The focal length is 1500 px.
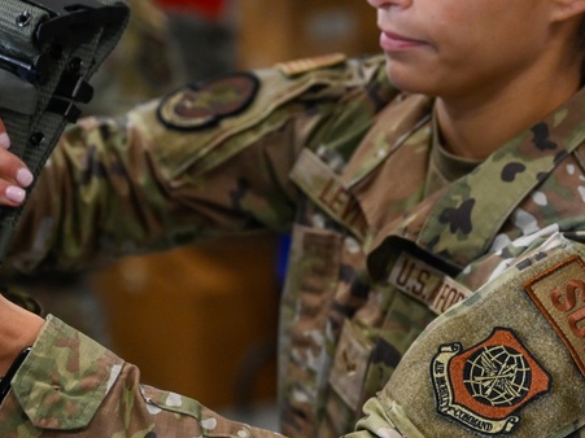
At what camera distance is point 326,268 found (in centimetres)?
152

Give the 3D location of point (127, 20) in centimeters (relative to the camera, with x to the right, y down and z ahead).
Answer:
(-15, -19, 138)

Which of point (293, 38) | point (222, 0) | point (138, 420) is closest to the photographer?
point (138, 420)

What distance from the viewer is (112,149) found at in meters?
1.56

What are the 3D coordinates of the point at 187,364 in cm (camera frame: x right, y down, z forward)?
(-26, 36, 374)

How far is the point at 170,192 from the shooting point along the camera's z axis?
1552 millimetres

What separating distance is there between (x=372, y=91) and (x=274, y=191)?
0.15 m

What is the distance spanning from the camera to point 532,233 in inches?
53.1

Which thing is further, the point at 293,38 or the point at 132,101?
the point at 293,38

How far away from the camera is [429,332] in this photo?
49.3 inches

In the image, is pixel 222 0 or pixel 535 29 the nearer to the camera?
pixel 535 29

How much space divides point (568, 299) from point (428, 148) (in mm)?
303

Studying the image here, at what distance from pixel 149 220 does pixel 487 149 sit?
0.37 meters

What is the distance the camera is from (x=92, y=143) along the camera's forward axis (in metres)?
1.56

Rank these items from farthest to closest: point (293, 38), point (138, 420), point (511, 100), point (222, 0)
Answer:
point (222, 0)
point (293, 38)
point (511, 100)
point (138, 420)

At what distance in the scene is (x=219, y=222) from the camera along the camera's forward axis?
160cm

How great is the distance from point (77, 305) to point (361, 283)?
46.1 inches

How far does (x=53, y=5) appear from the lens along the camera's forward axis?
129cm

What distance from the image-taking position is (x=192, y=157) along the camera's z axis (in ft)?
5.04

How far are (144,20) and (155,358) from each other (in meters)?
1.45

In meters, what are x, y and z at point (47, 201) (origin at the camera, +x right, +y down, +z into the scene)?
(-0.25, -0.02, 1.52)

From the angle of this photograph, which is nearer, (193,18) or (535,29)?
(535,29)

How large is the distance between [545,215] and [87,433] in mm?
468
